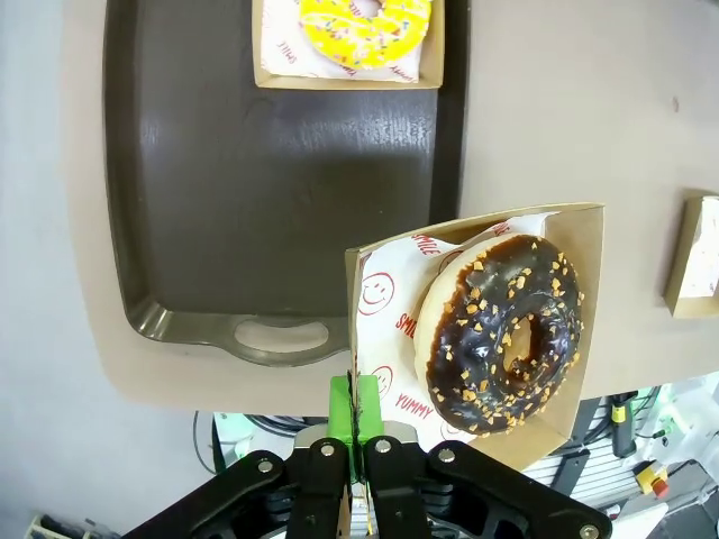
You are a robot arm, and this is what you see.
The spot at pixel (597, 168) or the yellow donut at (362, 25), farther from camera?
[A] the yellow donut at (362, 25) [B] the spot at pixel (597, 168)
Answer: B
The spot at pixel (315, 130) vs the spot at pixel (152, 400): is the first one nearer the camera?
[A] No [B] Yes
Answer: B
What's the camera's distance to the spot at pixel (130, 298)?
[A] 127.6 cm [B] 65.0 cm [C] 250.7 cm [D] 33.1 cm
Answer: D
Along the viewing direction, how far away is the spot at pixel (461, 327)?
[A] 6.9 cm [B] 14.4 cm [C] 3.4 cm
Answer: B
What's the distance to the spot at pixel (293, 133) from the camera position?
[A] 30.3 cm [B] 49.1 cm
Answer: A
